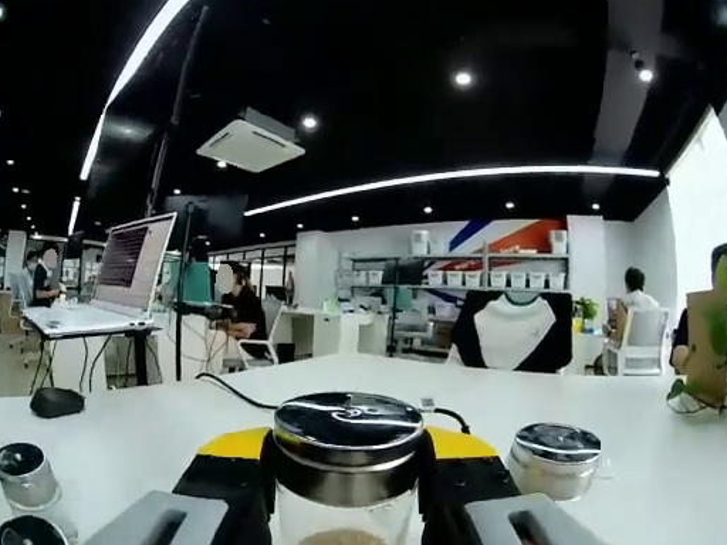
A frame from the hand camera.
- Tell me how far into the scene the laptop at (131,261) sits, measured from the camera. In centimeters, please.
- 55.8 centimeters
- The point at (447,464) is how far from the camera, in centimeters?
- 7.5 centimeters
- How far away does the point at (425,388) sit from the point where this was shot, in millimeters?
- 627 millimeters
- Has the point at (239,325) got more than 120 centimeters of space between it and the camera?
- Yes
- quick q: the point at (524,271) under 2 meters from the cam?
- No
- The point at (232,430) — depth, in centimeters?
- 33.7 centimeters
